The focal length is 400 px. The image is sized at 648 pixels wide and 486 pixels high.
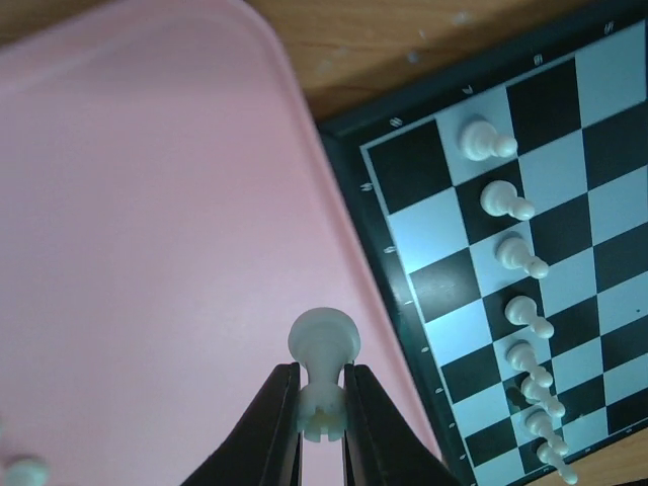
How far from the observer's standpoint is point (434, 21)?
0.524 feet

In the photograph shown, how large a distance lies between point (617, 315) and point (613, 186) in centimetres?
8.1

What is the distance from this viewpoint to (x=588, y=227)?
194mm

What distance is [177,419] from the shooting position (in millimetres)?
209

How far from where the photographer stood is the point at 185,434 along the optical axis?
0.214 meters

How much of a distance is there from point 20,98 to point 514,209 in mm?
191

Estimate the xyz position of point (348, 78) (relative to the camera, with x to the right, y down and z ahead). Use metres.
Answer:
(0.012, -0.069, 0.162)

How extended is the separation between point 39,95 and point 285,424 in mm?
148

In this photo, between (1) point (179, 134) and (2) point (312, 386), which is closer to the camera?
(2) point (312, 386)

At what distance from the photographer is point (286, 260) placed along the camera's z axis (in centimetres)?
18.6

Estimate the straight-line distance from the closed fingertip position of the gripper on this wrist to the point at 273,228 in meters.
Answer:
0.095

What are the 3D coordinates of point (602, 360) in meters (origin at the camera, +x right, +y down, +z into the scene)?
(0.170, 0.069, 0.235)

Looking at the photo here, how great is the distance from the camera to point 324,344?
9.4 centimetres

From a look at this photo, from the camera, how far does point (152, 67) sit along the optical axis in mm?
145

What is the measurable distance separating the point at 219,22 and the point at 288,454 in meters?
0.143

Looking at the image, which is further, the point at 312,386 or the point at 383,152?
the point at 383,152

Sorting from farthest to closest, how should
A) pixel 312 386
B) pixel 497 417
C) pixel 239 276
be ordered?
pixel 497 417, pixel 239 276, pixel 312 386

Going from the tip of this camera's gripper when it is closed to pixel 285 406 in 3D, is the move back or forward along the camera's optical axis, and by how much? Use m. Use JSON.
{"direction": "back", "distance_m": 0.024}

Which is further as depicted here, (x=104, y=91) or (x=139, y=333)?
(x=139, y=333)

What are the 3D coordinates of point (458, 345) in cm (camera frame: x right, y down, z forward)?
(7.3, 5.3, 20.8)

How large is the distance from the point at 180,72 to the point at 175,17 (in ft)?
0.059

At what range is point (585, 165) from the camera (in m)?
0.180

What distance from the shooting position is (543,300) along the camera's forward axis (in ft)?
0.680

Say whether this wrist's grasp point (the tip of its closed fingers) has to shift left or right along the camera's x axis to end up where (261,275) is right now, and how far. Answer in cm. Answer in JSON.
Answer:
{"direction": "left", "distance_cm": 2.8}

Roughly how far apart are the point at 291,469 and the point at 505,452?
0.759 ft

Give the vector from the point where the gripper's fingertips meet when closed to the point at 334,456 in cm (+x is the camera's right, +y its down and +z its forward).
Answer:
(0.8, 9.6, 14.7)

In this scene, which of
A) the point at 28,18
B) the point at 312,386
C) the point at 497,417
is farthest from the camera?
the point at 497,417
